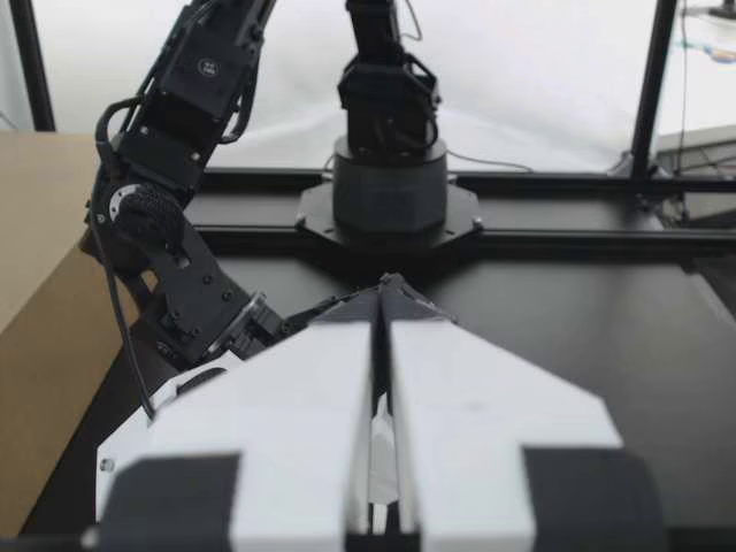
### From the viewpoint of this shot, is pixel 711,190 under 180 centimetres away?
Yes.

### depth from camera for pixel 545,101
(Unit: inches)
38.4 inches.

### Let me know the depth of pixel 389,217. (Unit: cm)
74.7 centimetres.

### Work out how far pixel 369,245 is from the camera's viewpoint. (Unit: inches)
28.8 inches.

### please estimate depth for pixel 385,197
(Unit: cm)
73.7 centimetres.

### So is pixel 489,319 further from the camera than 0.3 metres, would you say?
Yes.

